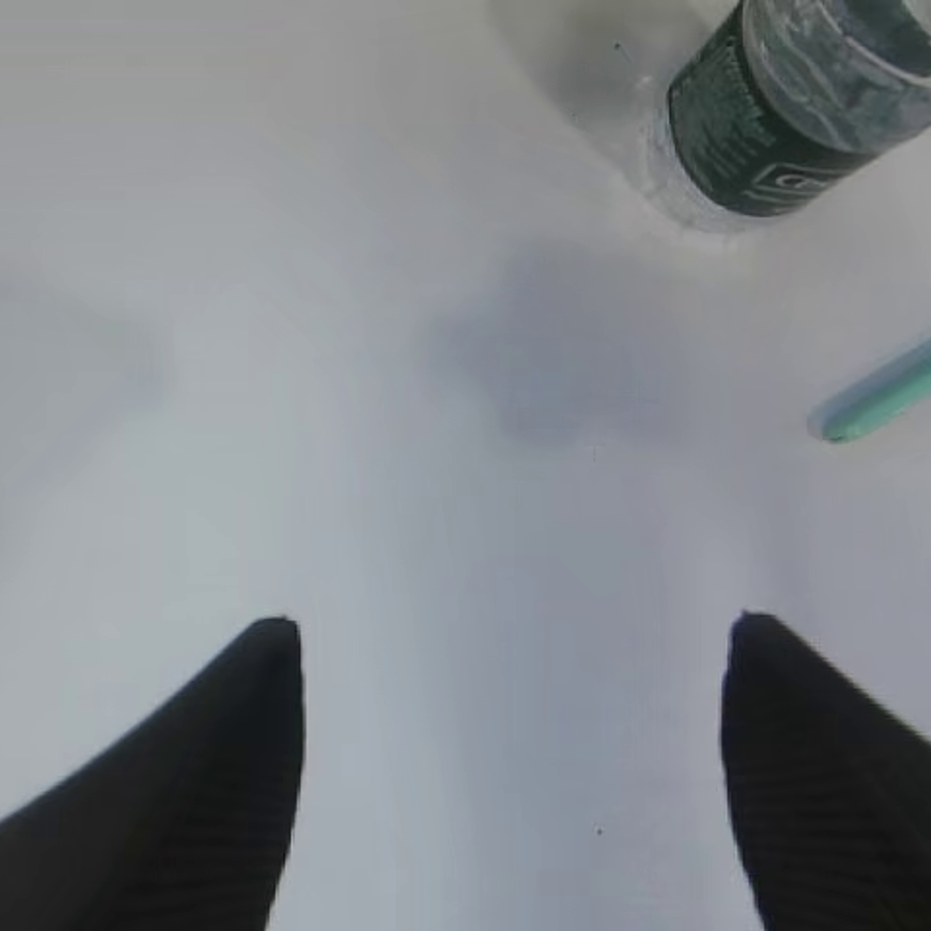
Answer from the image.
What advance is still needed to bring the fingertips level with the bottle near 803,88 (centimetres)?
Roughly 15.3 centimetres.
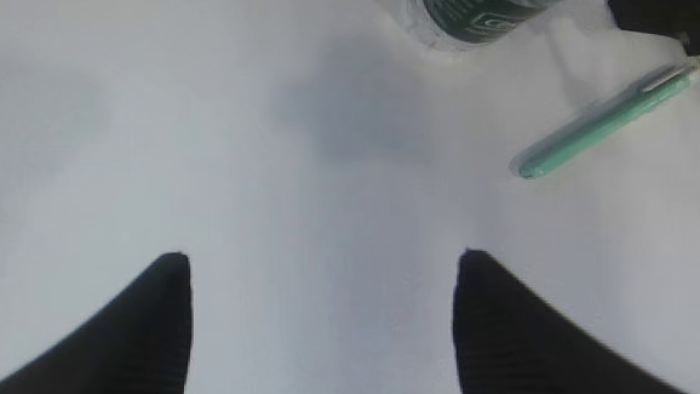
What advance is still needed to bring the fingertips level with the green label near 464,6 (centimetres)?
Roughly 17.9 centimetres.
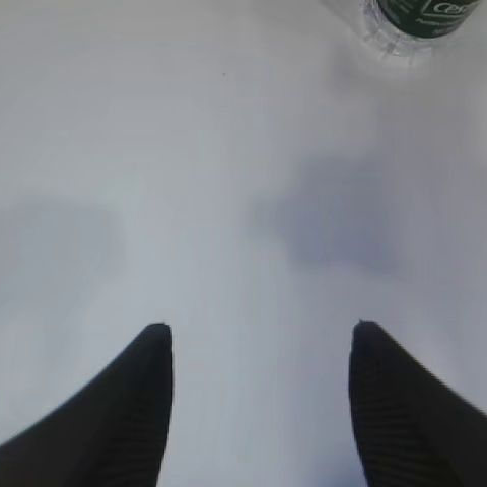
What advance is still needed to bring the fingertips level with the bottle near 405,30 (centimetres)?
Roughly 20.5 centimetres.
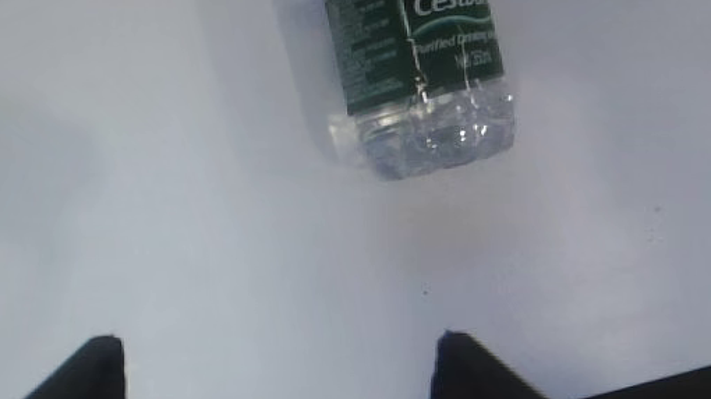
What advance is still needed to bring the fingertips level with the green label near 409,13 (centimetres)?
Roughly 14.9 centimetres.
